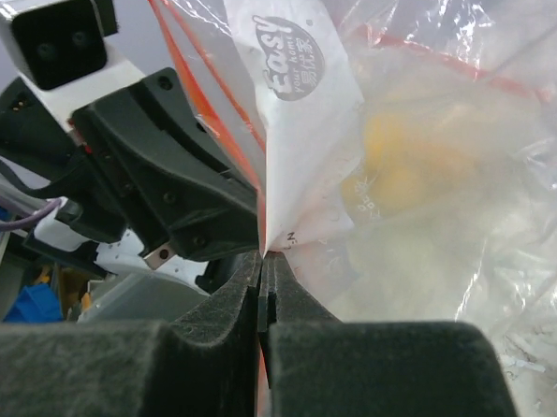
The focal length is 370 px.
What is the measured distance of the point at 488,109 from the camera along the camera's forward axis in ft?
1.604

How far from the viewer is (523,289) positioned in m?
0.369

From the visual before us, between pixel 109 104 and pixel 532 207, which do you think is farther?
pixel 532 207

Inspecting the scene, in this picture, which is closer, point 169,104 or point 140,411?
point 140,411

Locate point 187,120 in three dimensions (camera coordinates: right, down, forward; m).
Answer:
(-0.048, -0.047, 0.197)

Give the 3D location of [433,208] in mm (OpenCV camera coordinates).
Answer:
(197, 0, 464)

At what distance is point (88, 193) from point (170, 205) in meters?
0.132

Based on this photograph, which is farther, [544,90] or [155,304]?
[155,304]

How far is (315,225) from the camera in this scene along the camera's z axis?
0.603ft

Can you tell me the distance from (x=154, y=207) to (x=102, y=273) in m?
0.403

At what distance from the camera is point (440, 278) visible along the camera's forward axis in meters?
0.423

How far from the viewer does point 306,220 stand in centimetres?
18.0

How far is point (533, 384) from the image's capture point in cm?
32.6

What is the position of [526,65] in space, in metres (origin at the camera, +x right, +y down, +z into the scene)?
(0.345, -0.198, 0.505)

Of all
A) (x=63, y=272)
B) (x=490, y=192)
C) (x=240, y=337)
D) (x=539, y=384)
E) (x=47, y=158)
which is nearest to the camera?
(x=240, y=337)

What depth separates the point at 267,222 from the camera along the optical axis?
16.2 centimetres

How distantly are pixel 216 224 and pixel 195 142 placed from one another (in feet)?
0.145

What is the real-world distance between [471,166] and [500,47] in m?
0.223

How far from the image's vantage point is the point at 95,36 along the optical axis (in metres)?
0.192

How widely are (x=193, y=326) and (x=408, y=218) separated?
17.29 inches

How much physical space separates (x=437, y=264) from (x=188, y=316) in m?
0.410

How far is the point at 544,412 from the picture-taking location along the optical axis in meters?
0.312

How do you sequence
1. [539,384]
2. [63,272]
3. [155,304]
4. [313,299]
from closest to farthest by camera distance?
[313,299] → [539,384] → [155,304] → [63,272]
